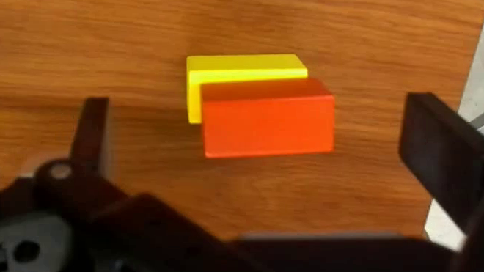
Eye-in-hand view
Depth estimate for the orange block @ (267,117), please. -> ~26.2 centimeters.
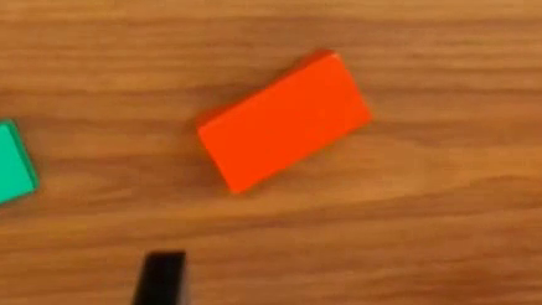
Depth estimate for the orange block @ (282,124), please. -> ~34.4 centimeters.
